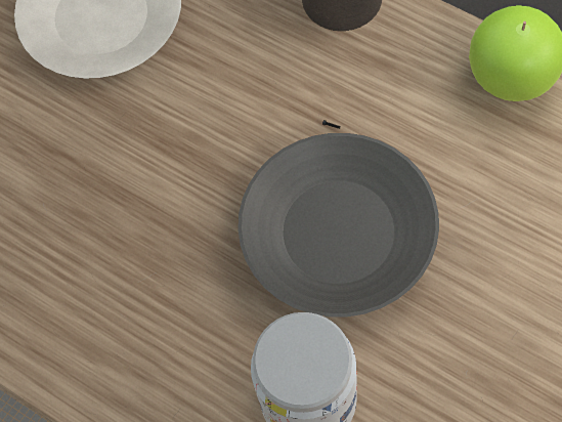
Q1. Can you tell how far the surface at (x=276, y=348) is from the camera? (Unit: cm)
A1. 77.6 cm

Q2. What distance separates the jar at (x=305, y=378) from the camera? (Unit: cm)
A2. 76.6 cm

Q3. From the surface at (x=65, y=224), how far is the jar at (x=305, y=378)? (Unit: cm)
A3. 29.3 cm

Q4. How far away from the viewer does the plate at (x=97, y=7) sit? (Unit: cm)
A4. 103.7 cm

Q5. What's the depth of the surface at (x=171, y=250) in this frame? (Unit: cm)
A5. 93.6 cm

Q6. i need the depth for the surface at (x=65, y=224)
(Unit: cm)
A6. 95.2 cm

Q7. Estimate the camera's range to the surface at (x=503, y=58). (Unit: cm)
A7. 91.5 cm

